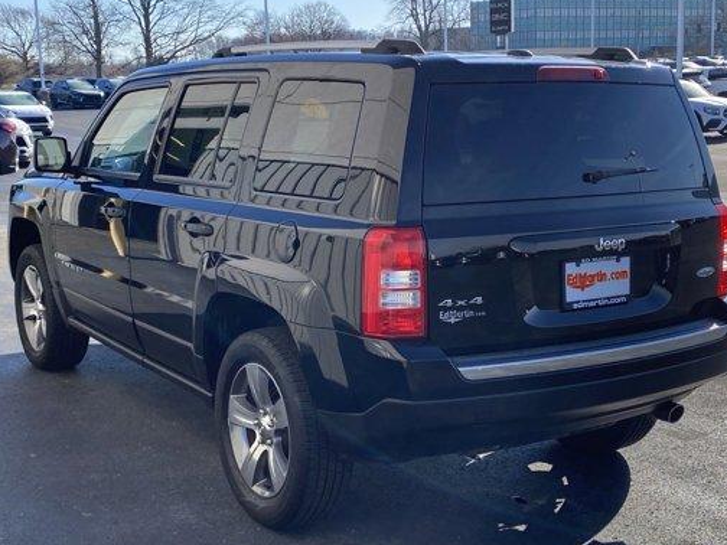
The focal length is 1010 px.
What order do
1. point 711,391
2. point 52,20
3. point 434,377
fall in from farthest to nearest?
point 52,20, point 711,391, point 434,377

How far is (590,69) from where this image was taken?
13.1 ft

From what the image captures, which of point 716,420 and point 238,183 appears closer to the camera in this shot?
point 238,183

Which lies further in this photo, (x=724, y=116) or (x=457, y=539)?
(x=724, y=116)

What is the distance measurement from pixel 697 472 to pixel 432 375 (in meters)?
1.86

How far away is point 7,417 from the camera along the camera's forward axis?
18.6 ft

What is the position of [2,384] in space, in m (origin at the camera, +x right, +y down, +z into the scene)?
(-2.25, 0.70, 6.33)

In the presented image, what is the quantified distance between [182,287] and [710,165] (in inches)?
94.3

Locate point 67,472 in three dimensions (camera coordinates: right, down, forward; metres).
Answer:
(-1.41, 0.95, 4.82)

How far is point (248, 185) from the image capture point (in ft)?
14.0

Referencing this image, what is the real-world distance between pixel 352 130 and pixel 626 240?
1.13 meters

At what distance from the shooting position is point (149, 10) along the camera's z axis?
2603 inches

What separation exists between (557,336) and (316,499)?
1135mm

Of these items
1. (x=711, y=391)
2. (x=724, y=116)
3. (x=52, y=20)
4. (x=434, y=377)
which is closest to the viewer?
(x=434, y=377)

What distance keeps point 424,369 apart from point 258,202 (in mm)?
1141

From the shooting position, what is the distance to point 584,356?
3702mm

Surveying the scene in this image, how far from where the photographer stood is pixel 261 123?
430cm

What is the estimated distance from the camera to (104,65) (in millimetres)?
73376

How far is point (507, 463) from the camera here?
489cm

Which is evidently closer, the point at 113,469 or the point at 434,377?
the point at 434,377

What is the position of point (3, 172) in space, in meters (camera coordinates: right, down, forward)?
(-6.47, -1.80, 18.29)

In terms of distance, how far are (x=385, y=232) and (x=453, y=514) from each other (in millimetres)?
1453

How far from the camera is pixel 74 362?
657 centimetres
